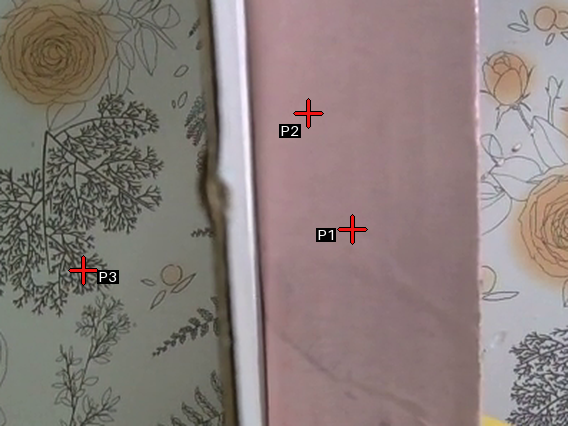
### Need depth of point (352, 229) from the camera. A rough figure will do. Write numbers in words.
Six centimetres

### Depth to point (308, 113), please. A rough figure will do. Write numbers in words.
Six centimetres

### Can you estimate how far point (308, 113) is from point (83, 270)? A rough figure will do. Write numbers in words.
Sixteen centimetres

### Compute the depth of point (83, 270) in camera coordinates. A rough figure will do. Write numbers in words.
Twenty centimetres

